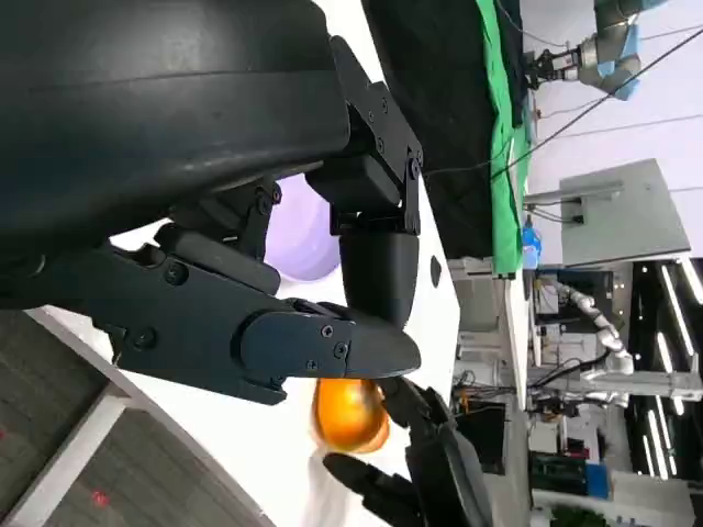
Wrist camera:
how far is the surface at <359, 426> from the surface at <366, 426> in real life
Report lengths in m. Digits only.
0.007

what depth is the surface at <355, 440> at
Report lengths in m. Digits only.
0.381

When you look at this photo, can you tell me which of the two, the surface at <408, 503> or the surface at <366, 426>, is positioned farther away from the camera that took it?
surface at <366, 426>

From this vantage point, how far off is the surface at <473, 500>? Report lengths in m. Digits only.
0.284

How far back from the lens is the surface at <359, 426>? Report lengths in m. Digits only.
0.384

need distance the surface at <473, 500> to the surface at <408, 503>
Report lengths in m. Digits only.
0.056

